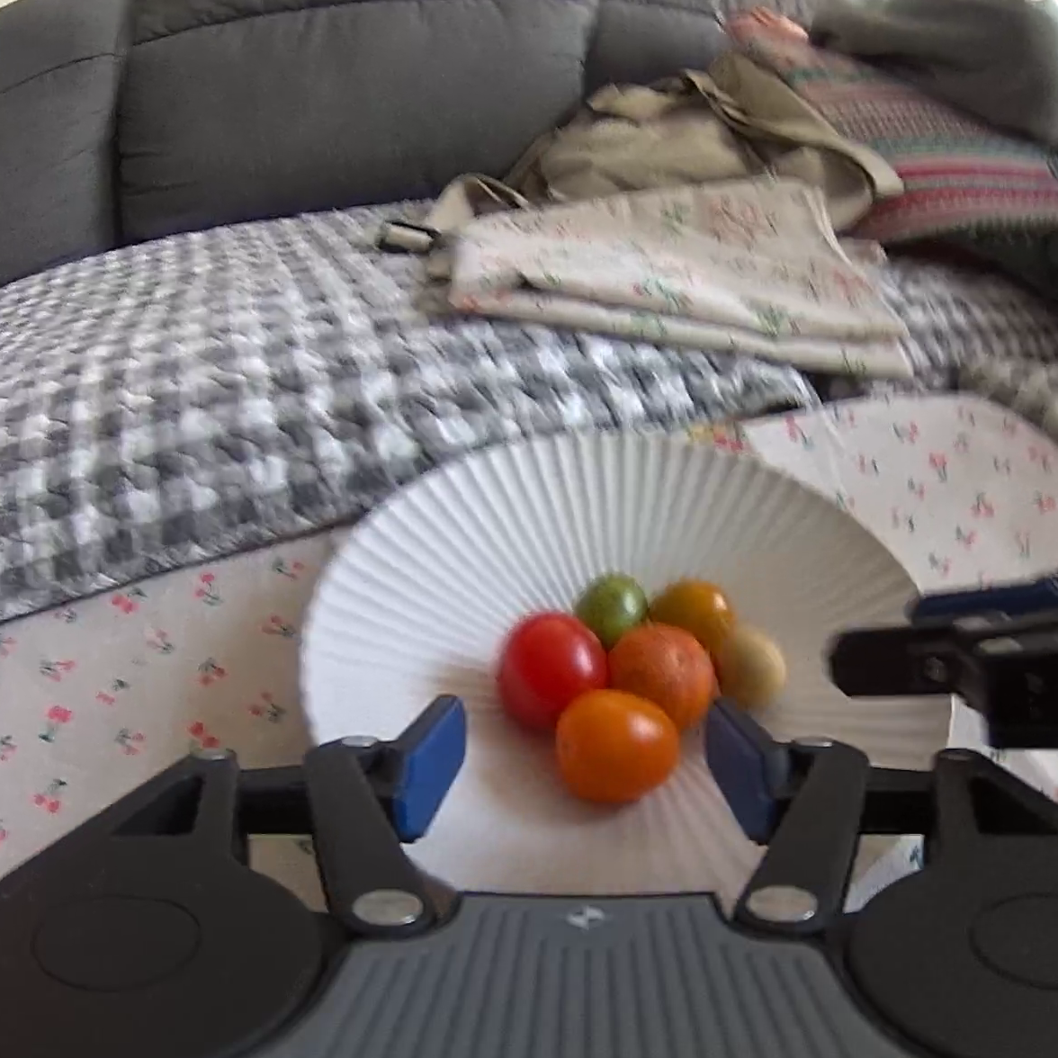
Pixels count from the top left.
How far is the orange tomato at (615,741) from me, looking through this camera (cm)? Answer in a sentence.
=> The orange tomato at (615,741) sits 18.2cm from the camera.
Is the orange tomato at (615,741) more than 2cm wide, edge to edge?
=> Yes.
How far is the red tomato at (555,660) from where the picture was taken (cm)? Answer in a sentence.
=> Looking through the camera, the red tomato at (555,660) is about 20.5cm away.
Compare the depth of the small orange at (690,603) and the grey checked blanket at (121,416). Which is farther? Answer in a sentence.
=> Of the pair the small orange at (690,603) and the grey checked blanket, the one farther out is the grey checked blanket.
From the camera, how far is the white ribbed plate (cm)? Answer in a sentence.
=> The white ribbed plate appears at a camera distance of 26.5cm.
